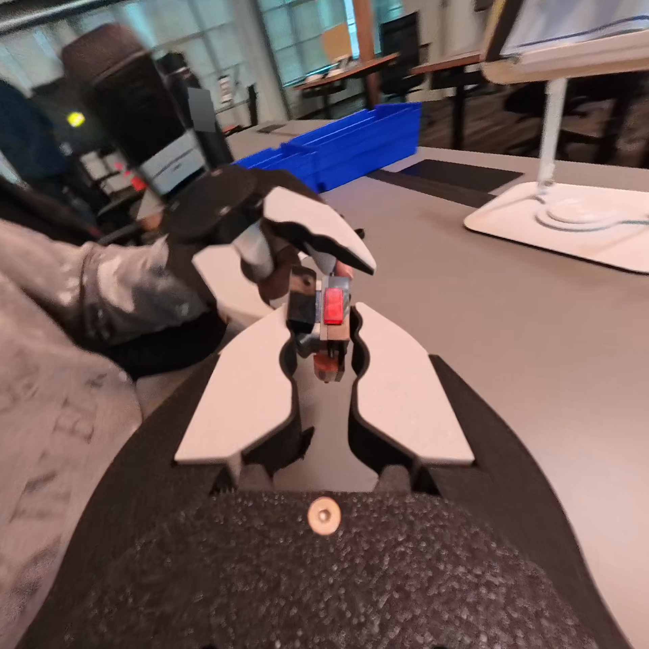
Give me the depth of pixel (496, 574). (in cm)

4.3 cm

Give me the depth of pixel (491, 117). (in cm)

308.5 cm

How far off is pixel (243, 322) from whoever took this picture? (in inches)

6.2 in

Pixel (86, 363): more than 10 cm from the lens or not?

yep

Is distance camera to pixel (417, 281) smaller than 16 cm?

nope

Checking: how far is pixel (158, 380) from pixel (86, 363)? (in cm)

9.2 cm

